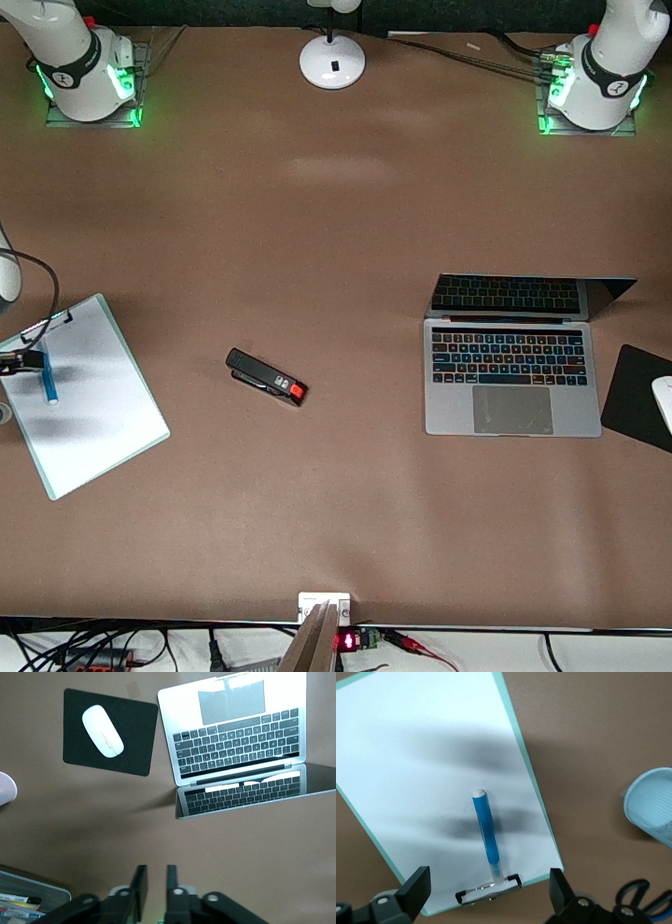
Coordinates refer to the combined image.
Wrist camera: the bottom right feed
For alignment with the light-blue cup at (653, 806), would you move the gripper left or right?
Right
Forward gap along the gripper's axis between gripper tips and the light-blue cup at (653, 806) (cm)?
~4.9 cm
